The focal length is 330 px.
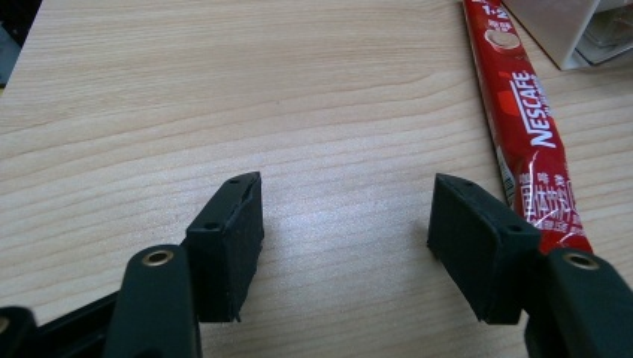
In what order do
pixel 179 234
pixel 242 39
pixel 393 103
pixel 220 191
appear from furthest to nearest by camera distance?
pixel 242 39 > pixel 393 103 > pixel 179 234 > pixel 220 191

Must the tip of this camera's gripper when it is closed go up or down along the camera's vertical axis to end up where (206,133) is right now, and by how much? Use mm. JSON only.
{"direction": "up", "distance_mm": 26}

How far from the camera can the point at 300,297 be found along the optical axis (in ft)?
0.33

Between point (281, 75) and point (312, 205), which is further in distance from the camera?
point (281, 75)

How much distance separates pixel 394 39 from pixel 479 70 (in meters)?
0.04

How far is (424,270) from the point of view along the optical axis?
0.10 m

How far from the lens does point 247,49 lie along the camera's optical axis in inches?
6.15

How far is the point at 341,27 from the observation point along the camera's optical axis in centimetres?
16.5

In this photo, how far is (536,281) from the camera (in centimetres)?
6.2

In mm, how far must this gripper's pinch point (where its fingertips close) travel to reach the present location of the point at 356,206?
5

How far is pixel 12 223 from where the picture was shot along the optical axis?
11.1 centimetres

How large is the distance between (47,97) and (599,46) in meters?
0.24

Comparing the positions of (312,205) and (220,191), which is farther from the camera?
(312,205)

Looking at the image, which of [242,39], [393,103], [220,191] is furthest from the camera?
[242,39]

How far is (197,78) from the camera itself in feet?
0.48

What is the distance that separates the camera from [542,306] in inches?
2.37

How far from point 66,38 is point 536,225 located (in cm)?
21.8

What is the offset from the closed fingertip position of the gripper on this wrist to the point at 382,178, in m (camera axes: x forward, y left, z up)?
(0.008, -0.015, 0.008)

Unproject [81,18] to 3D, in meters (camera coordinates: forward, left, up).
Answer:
(0.167, 0.123, 0.084)

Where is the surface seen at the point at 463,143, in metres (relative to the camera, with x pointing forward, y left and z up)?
(0.129, -0.059, 0.014)

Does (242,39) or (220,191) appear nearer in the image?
(220,191)

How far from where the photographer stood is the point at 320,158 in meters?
0.12

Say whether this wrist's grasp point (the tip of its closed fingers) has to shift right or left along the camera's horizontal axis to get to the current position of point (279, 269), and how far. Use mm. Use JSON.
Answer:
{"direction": "left", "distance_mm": 21}

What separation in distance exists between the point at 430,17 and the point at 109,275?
0.18 meters

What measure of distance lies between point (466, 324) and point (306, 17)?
156 millimetres

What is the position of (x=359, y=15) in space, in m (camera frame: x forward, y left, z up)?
(0.170, -0.022, 0.086)
